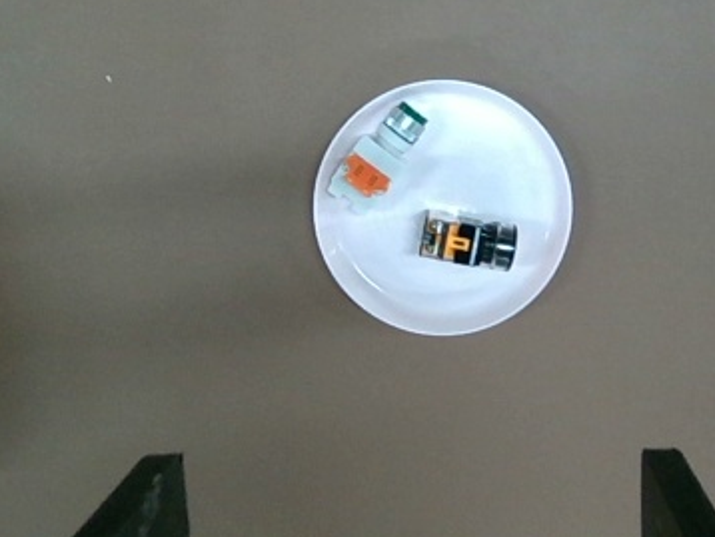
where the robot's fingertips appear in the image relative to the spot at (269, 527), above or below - above
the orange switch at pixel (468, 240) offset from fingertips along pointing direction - 38 centimetres
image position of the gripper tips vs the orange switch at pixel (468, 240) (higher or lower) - lower
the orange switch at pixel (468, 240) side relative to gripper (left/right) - right
